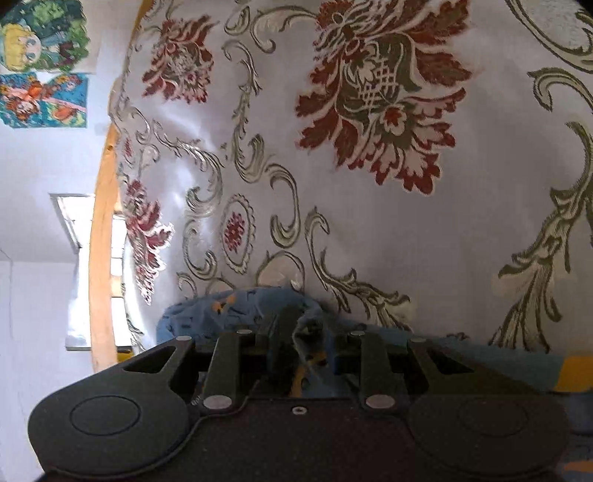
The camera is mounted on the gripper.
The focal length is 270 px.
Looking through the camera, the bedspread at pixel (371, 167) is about 15.9 cm away.
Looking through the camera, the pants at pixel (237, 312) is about 24.3 cm away.
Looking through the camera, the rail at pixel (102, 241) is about 47.6 cm away.
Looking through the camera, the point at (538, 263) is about 8.2 cm away.
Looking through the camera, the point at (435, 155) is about 12.4 cm away.
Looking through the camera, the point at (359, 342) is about 8.9 cm away.
